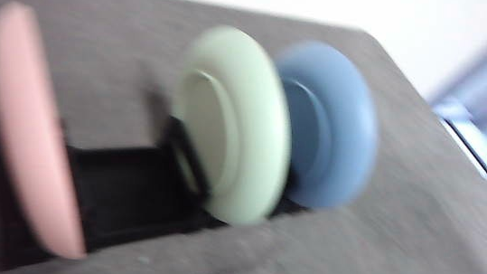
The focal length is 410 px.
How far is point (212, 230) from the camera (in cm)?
48.7
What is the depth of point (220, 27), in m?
0.758
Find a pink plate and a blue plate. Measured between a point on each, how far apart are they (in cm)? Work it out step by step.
Pink plate: pixel (30, 133), depth ≈ 23.9 cm
Blue plate: pixel (333, 117), depth ≈ 40.2 cm
Gap across the image ≈ 23.1 cm
Depth gap = 40.2 − 23.9 = 16.3 cm
Total distance = √(gap across the image² + depth gap²) = √(23.1² + 16.3²) = 28.3 cm
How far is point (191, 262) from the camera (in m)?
0.449
